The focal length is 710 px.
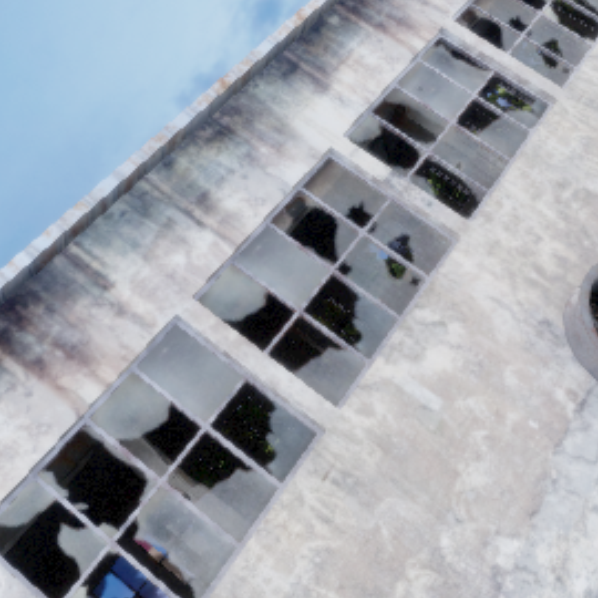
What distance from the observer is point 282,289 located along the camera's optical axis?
1240 inches

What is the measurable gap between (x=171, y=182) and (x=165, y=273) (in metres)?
1.62

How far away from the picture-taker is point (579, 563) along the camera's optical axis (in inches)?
384

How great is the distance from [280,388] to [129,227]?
10.8 feet

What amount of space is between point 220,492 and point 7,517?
81.9 ft

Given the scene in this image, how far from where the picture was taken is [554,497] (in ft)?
33.1

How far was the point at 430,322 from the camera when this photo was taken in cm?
1086

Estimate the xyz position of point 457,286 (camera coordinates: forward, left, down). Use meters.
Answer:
(11.25, -2.44, -0.23)

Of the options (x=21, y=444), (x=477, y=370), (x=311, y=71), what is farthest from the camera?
(x=311, y=71)

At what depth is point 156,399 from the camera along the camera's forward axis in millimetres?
23424

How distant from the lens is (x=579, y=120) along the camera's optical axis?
531 inches

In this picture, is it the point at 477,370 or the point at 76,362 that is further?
the point at 477,370

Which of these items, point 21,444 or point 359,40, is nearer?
point 21,444

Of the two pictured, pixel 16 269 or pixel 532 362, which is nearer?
pixel 16 269

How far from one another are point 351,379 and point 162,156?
20555 millimetres

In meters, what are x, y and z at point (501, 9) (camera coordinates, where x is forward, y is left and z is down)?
(37.42, -10.66, -15.47)

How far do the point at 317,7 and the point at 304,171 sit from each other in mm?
3469

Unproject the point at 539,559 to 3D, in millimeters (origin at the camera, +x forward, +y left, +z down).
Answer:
(9651, -3091, 3347)

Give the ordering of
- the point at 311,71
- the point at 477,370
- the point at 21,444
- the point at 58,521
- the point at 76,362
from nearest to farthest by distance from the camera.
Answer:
the point at 21,444 → the point at 76,362 → the point at 477,370 → the point at 311,71 → the point at 58,521

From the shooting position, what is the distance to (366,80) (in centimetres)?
1281

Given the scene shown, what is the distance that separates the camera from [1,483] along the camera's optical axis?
8.55 m

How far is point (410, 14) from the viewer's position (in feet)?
45.5

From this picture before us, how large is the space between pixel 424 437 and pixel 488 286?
2.80 m
